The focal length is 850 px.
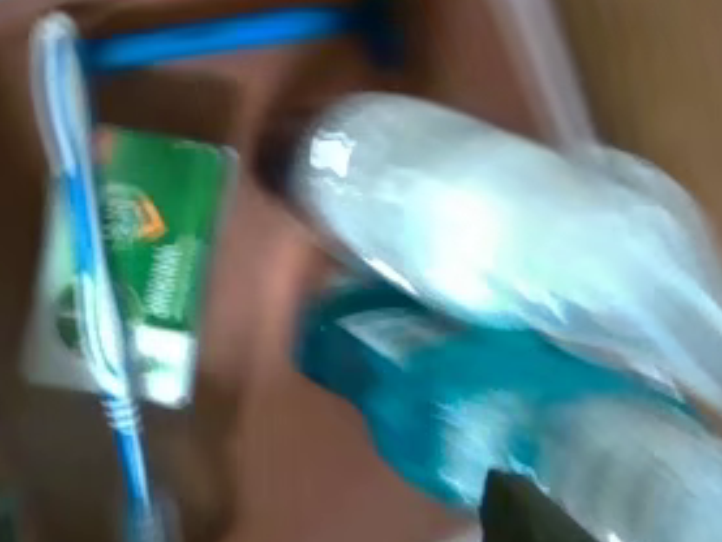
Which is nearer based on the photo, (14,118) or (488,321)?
(488,321)

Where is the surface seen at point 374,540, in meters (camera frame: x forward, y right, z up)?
(0.273, 0.003, -0.084)

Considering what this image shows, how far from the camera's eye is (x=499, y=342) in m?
0.205

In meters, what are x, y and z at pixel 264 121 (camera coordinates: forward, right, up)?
(0.303, -0.035, 0.054)

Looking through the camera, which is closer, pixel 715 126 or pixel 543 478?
pixel 543 478

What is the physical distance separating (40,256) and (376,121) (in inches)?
5.51

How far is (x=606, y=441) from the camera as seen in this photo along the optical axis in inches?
6.86

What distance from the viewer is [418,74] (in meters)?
0.303

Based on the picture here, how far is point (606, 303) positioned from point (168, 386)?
0.164m

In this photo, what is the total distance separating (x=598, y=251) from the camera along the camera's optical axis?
15.9 cm

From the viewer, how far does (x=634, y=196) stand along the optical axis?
0.160m

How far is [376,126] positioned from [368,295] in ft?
0.296

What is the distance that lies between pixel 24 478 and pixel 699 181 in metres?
0.285

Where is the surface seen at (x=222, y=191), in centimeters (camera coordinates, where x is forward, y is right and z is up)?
(27.8, -4.6, 2.7)

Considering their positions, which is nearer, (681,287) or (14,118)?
(681,287)

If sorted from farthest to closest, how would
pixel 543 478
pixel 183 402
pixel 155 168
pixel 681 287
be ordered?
pixel 183 402
pixel 155 168
pixel 543 478
pixel 681 287

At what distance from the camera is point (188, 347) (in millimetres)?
280

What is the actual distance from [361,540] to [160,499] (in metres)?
0.080

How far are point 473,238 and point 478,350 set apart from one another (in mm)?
33

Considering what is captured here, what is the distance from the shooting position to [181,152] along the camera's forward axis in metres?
0.271

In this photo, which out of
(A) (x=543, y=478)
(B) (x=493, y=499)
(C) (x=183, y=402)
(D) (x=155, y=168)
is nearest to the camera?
(B) (x=493, y=499)

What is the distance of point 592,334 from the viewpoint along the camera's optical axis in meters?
0.167

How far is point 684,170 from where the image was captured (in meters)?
0.359
